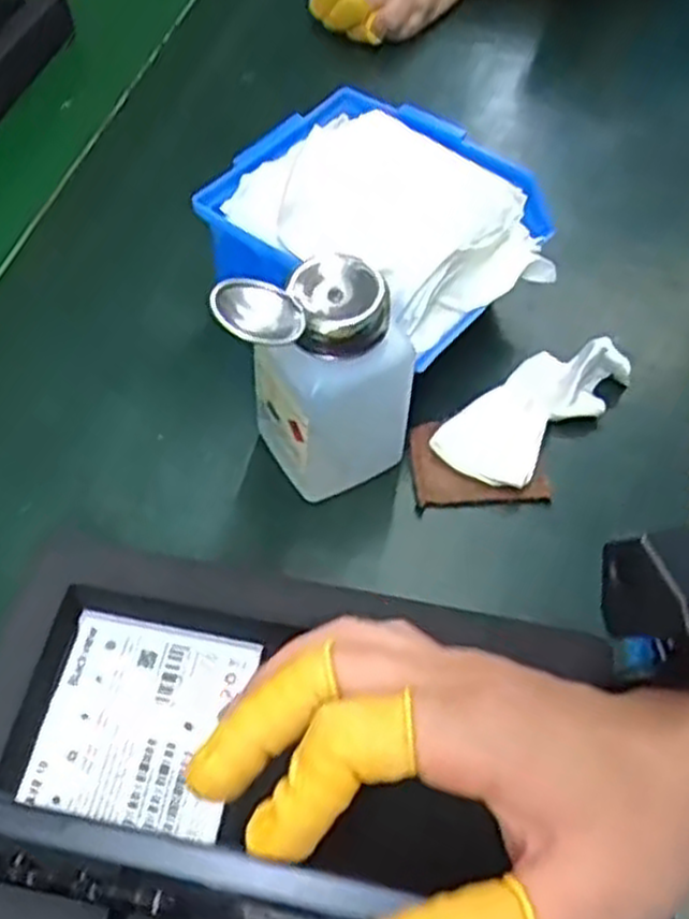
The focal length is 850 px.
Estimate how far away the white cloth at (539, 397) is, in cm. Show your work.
Edge pixels: (459, 473), (619, 350)
True size ~ 9.4 cm
Apparent size = sqrt((619 - 459)**2 + (473 - 350)**2) = 202 px
Distance = focal length * true size / apparent size = 850 * 9.4 / 202 = 39.6 cm
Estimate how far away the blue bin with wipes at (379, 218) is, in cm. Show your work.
Edge pixels: (268, 151), (552, 282)
True size ~ 15.5 cm
Apparent size = sqrt((552 - 268)**2 + (282 - 151)**2) = 313 px
Distance = focal length * true size / apparent size = 850 * 15.5 / 313 = 42.1 cm
